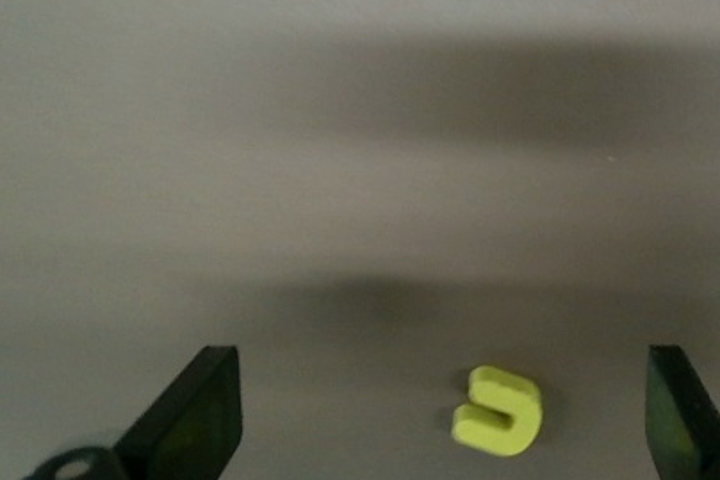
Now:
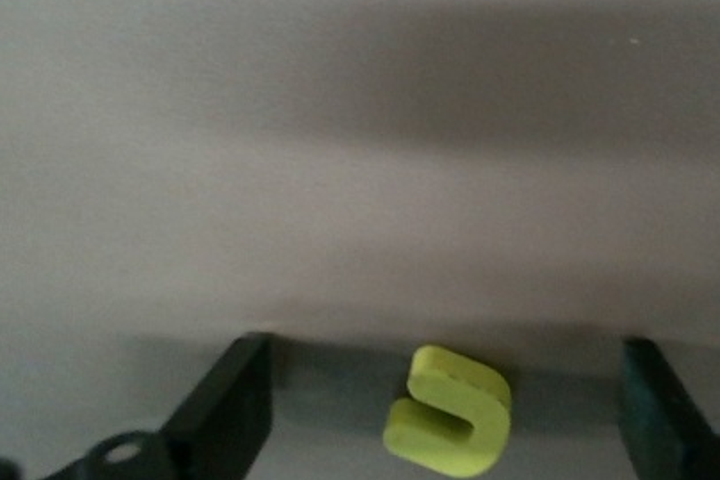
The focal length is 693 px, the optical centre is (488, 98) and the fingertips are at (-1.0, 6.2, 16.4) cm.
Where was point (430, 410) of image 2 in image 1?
[485, 410]
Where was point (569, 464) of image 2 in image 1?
[581, 442]
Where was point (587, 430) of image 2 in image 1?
[592, 417]
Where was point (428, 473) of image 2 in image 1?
[482, 454]
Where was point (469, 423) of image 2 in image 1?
[512, 417]
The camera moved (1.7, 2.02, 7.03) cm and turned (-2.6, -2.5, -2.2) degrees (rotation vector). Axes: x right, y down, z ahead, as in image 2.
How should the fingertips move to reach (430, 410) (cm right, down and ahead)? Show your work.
In image 1: (485, 410)
Lens distortion: small
Without the rotation = (485, 410) rotated by (2.6, 2.5, 2.2) degrees = (504, 373)
Disparity in x = 504 - 430 = 74 px
Pixels from centre = 504 - 488 = 16 px
Depth = (focal length * move right - pixels from centre * move ahead) / disparity = (693 * 1.7 - 16 * 7.03) / 74 = (1178.1 - 112.48) / 74 = 1065.62 / 74 = 14.4 cm
Right of the camera = (x - centre x) * depth / focal length = (430 - 488) * 14.4 / 693 = -1.2 cm
Down from the camera = (y - centre y) * depth / focal length = (410 - 98) * 14.4 / 693 = 6.5 cm
Offset = (right, down, depth) - fingertips = (-1.2, 6.5, 14.4) - (-1.0, 6.2, 16.4) = (-0.2, 0.3, -2.0) cm
Between the fingers? yes
